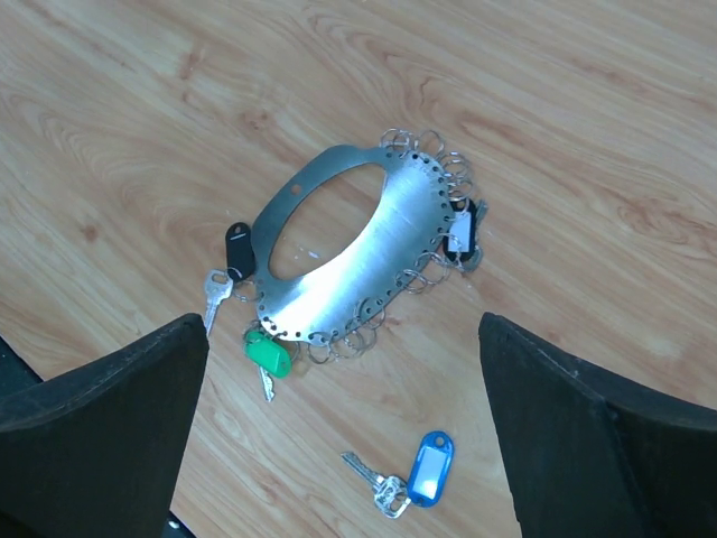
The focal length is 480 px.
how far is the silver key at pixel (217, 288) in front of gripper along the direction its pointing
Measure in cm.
Roughly 14.1 cm.
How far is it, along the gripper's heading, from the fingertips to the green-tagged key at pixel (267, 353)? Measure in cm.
8.6 cm ahead.
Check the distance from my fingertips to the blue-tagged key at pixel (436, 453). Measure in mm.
Something like 205 mm.
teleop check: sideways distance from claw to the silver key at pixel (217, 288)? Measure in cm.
Should be 9.1 cm left.
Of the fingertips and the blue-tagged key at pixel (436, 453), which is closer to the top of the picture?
The fingertips are closer to the top edge than the blue-tagged key at pixel (436, 453).
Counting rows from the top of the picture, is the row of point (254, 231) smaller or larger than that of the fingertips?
The row number is smaller for point (254, 231).
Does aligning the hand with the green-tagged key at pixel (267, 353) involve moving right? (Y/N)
N
